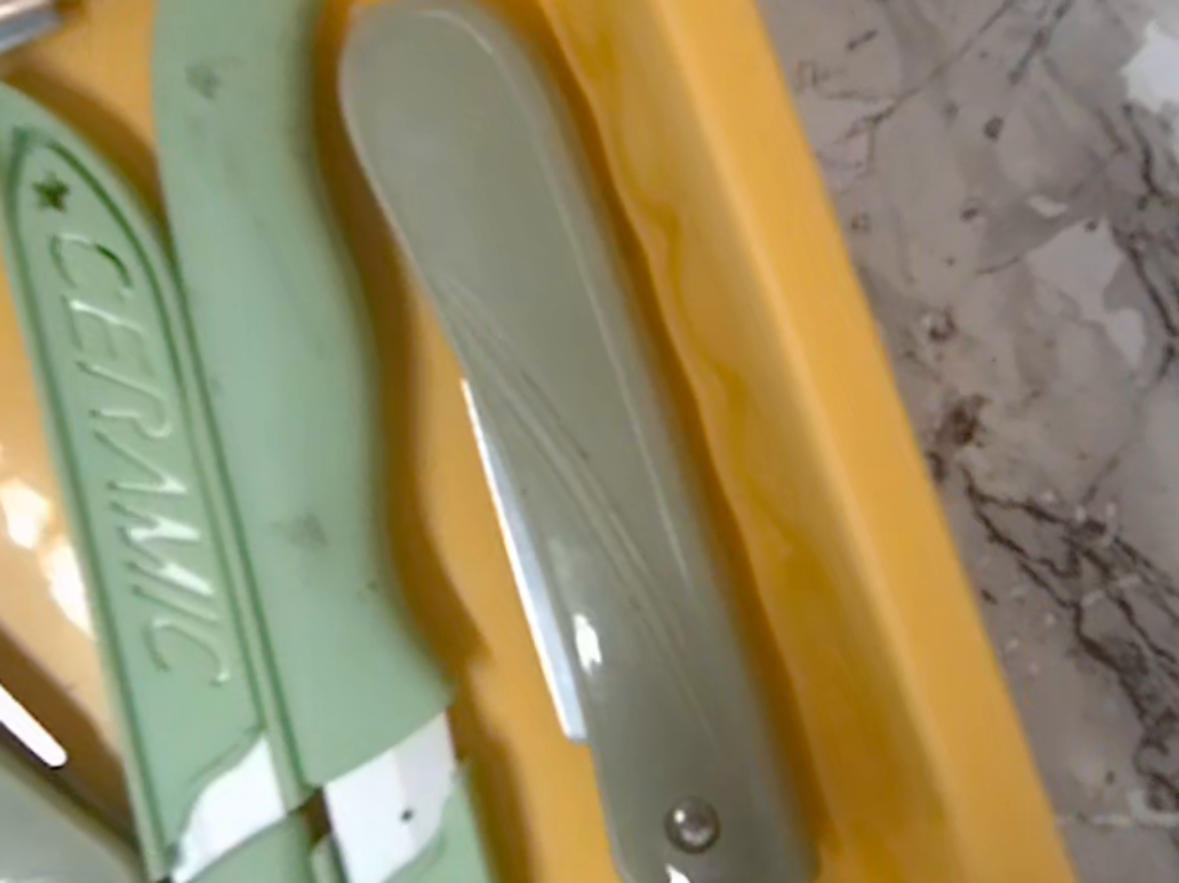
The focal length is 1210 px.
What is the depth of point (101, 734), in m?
0.139
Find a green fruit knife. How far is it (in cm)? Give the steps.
Pixel: (240, 362)
Edges: (137, 763), (451, 691)
Size in pixels = sqrt((451 - 137)^2 + (763 - 691)^2) = 322 px
Actual size: about 3.4 cm
Distance = focal length * actual size / size in pixels = 1210 * 3.4 / 322 = 12.8 cm
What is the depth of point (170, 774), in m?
0.127
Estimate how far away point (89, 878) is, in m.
0.133
